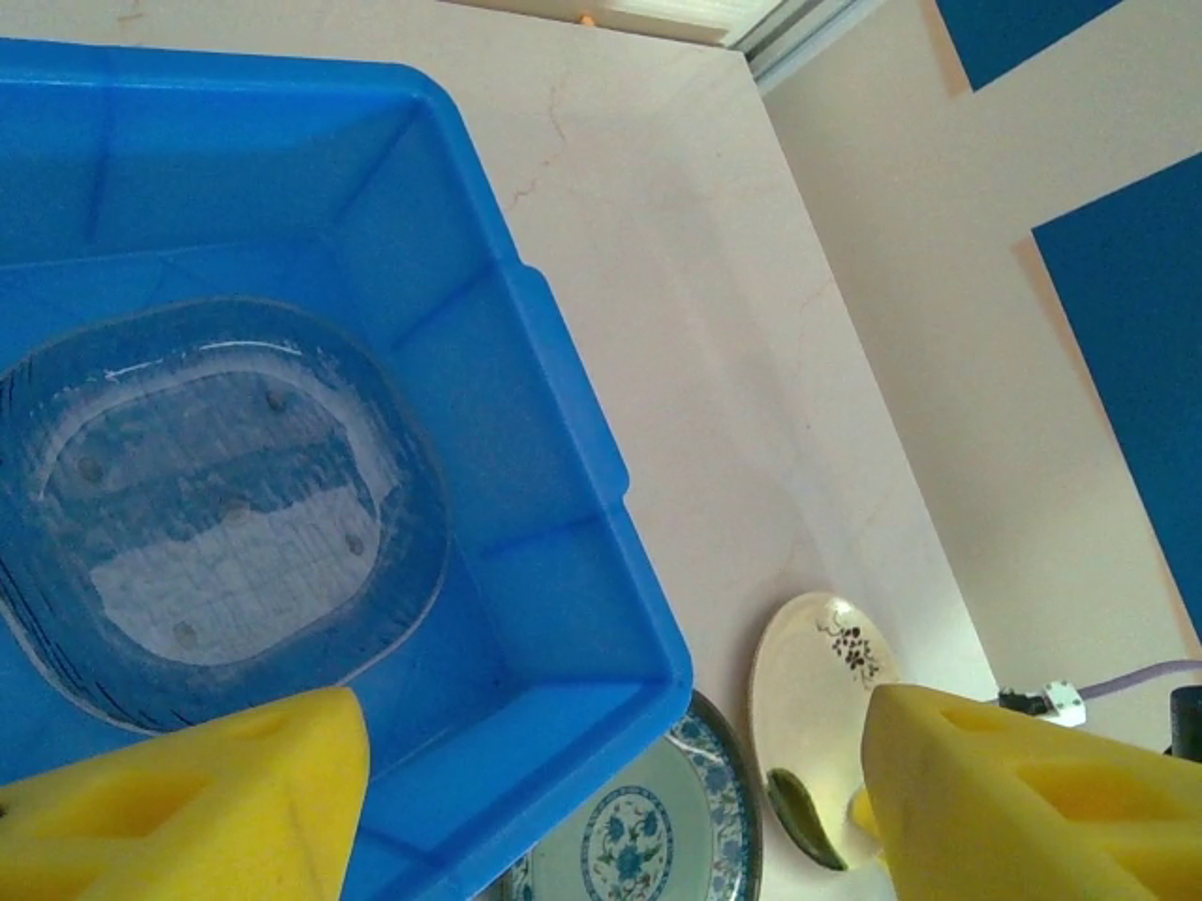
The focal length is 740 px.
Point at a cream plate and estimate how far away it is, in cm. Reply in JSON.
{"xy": [823, 656], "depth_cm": 46.1}
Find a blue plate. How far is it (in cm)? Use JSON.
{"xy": [669, 834], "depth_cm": 34.9}
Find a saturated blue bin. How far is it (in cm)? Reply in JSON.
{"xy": [314, 186], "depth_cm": 27.6}
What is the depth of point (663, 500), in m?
0.41
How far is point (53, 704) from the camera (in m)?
0.22
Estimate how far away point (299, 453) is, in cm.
27.4
